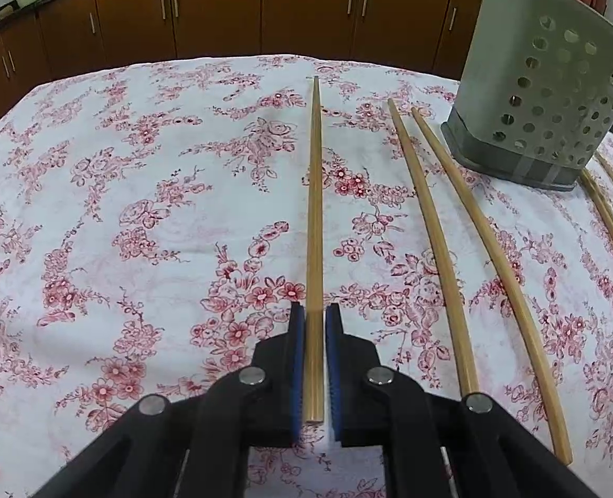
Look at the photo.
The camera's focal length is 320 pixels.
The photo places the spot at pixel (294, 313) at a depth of 11.8 centimeters.
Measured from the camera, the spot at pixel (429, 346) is 12.7 centimeters away.
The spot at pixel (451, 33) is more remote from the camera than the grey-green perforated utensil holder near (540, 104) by 90.0 centimeters.
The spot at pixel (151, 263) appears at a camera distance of 14.3 centimeters.
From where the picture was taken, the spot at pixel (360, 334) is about 12.9 centimeters away.
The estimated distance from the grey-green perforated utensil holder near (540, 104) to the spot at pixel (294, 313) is 19.6 centimeters.
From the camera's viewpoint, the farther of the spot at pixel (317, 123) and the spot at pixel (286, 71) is the spot at pixel (286, 71).
